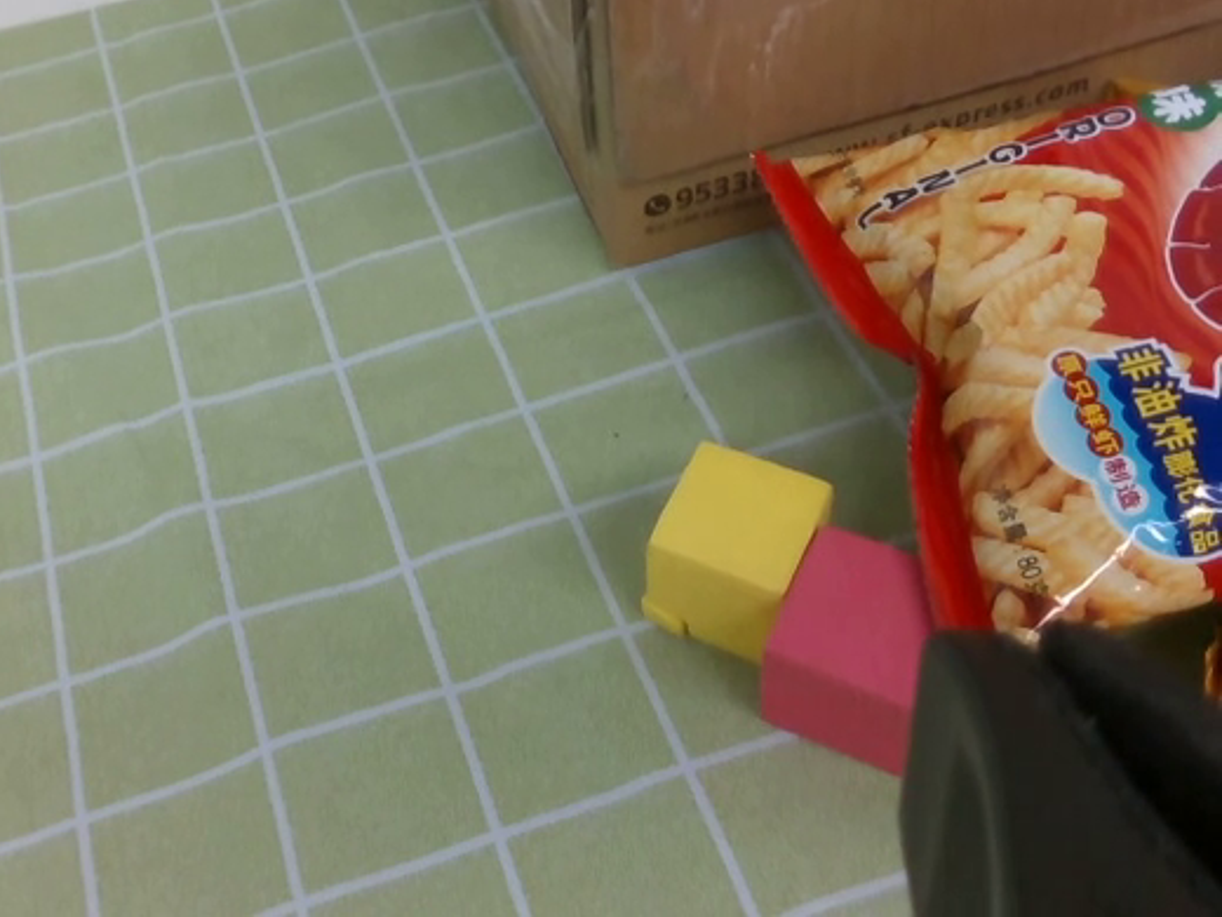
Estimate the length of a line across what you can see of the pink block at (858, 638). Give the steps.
Real size ≈ 5.0 cm
Endpoints: (820, 745), (892, 548)
Size in the image = sqrt((892 - 820)^2 + (745 - 548)^2) = 210 px
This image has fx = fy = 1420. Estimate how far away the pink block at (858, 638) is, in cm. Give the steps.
Depth = focal length * real size / size in the image = 1420 * 5.0 / 210 = 33.8 cm
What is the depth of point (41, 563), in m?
0.41
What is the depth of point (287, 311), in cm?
46.7
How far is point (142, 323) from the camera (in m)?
0.47
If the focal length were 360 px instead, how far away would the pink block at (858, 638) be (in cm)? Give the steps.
Depth = focal length * real size / size in the image = 360 * 5.0 / 210 = 8.6 cm
